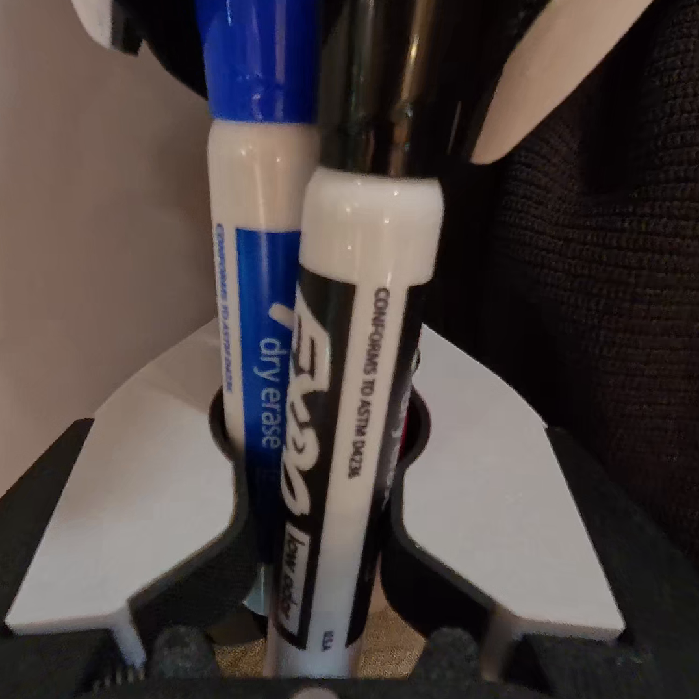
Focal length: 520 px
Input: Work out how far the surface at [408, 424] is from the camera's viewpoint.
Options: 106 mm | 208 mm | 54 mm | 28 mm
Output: 106 mm
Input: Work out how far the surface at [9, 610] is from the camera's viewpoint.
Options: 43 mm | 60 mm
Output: 60 mm
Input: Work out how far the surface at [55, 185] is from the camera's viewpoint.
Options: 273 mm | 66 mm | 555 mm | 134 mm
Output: 134 mm
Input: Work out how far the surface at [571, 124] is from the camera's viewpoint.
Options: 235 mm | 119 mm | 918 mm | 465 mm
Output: 235 mm
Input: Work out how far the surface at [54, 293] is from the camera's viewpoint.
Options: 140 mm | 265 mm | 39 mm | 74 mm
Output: 140 mm
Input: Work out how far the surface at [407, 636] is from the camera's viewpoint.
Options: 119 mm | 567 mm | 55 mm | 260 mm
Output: 260 mm
